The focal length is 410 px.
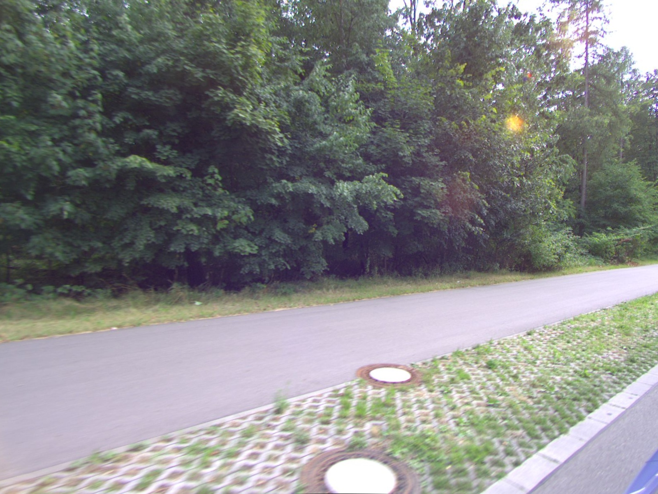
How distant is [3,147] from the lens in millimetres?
7286

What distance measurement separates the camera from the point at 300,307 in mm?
8387

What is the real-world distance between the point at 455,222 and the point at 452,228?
0.34m

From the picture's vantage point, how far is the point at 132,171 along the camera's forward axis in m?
8.98

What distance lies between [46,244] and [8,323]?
1.85 m

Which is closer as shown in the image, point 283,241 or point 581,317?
point 581,317

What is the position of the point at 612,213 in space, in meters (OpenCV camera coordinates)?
(22.03, -2.52, 30.90)

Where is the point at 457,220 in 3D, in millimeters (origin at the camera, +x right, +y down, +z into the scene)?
(4459, -863, 13948)

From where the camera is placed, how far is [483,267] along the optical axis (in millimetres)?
17041

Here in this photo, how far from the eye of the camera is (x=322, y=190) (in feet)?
34.1

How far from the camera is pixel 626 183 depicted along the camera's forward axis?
29.5 meters

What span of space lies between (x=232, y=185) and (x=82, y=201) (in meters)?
4.24

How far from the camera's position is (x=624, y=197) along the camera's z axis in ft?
94.9

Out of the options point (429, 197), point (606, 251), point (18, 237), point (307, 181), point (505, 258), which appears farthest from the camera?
point (606, 251)

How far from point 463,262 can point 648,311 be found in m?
8.56

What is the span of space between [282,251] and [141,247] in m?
3.28

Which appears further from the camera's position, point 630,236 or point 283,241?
point 630,236

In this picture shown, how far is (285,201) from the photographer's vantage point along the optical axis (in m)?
10.5

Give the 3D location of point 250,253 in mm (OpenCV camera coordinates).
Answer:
(-2003, 159, 10494)

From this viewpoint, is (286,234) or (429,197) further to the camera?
(429,197)

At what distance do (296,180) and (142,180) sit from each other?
434 centimetres

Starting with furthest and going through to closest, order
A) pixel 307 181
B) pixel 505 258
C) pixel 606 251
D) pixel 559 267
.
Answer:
1. pixel 606 251
2. pixel 559 267
3. pixel 505 258
4. pixel 307 181

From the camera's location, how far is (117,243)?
8.72 metres
